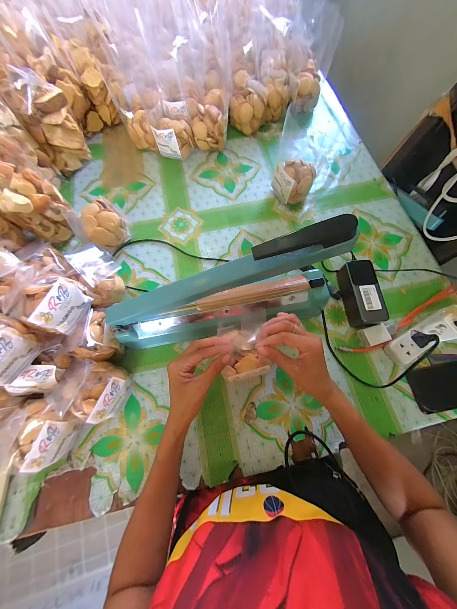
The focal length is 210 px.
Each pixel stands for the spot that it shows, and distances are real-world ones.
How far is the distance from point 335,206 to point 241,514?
0.622m

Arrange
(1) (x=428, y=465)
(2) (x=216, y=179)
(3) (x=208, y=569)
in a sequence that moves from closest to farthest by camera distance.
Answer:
(3) (x=208, y=569)
(2) (x=216, y=179)
(1) (x=428, y=465)

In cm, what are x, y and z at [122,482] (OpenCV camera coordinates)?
(-17.5, 29.3, 35.0)

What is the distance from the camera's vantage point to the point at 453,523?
0.253 meters

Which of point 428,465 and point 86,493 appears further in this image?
point 428,465

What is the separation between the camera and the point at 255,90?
1.814 feet

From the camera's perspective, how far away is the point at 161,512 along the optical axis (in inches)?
10.96

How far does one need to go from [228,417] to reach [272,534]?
6.75 inches

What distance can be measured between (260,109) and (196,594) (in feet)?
2.808

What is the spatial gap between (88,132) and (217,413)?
80.0 centimetres

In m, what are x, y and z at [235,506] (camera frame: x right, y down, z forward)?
(0.009, 0.245, 0.257)

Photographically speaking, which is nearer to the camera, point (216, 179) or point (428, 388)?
point (428, 388)

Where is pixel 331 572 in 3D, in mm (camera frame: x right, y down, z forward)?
(87, 227, 181)

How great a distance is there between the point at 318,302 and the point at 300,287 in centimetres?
4.7

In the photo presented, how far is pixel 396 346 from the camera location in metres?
0.400

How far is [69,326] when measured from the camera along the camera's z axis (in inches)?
13.44

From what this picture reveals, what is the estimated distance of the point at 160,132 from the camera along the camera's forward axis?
20.09 inches

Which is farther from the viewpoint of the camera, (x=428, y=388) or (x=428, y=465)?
(x=428, y=465)

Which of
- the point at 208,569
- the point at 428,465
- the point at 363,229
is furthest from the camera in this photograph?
the point at 428,465

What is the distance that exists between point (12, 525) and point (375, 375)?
0.662 m

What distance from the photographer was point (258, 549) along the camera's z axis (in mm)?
206

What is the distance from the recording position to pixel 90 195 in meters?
0.548

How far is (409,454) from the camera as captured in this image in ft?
2.780
